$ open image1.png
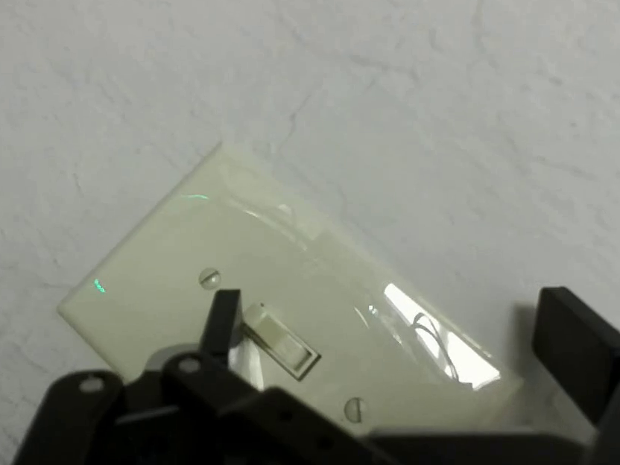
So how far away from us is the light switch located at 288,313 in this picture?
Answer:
16.9 cm
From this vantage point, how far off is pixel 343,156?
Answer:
18.6 cm
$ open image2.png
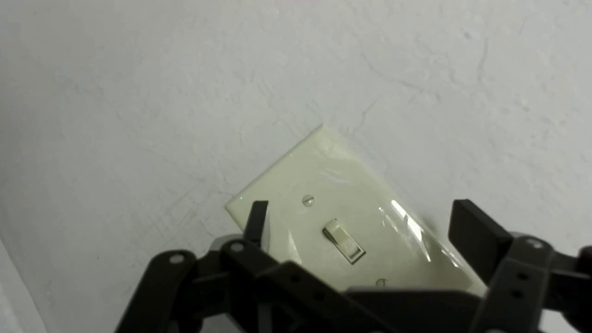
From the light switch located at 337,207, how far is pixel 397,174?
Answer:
4.0 cm
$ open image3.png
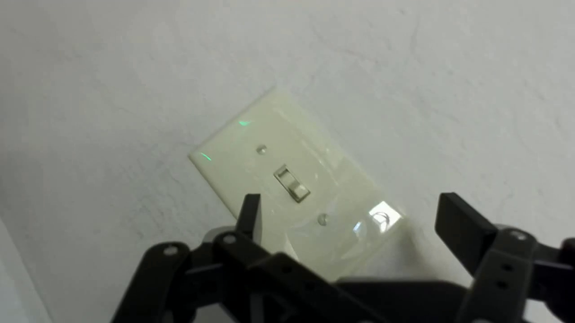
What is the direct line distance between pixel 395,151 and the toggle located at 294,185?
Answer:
6.7 cm
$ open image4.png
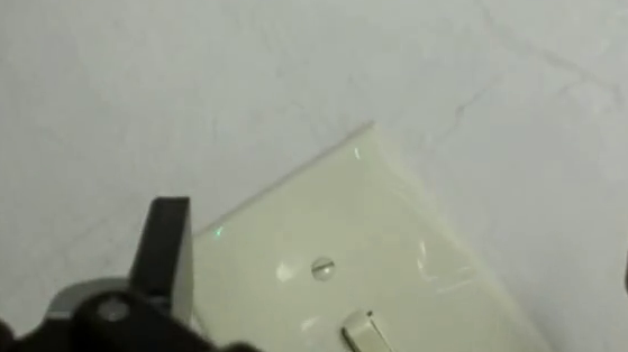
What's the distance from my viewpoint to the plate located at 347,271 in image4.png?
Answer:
24.3 cm
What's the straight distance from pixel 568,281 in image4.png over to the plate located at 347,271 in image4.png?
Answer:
6.0 cm
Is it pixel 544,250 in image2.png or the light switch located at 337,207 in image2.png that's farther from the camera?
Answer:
The light switch located at 337,207 in image2.png
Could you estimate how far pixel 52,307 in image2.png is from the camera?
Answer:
19.9 cm
